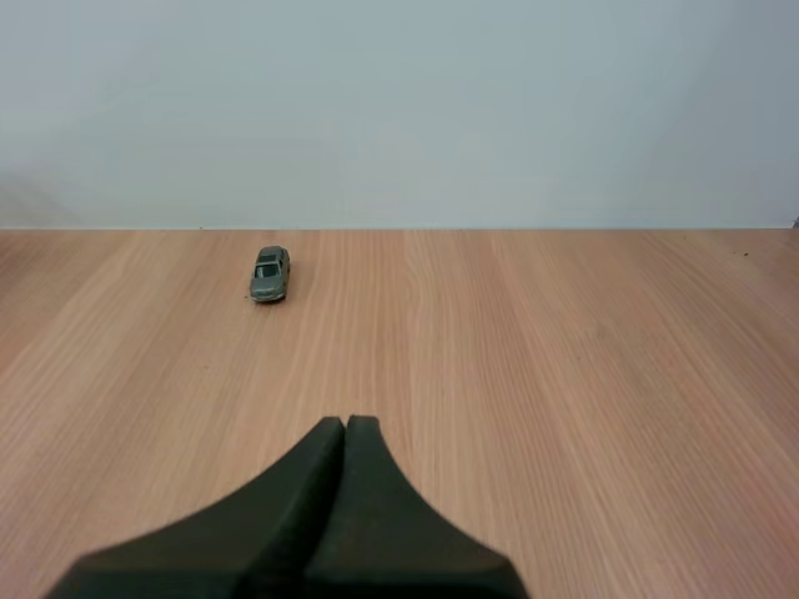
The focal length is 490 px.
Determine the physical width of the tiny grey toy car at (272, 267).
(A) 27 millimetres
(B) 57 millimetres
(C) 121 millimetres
A
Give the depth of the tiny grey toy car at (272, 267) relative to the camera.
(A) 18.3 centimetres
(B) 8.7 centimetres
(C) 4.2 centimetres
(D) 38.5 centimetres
D
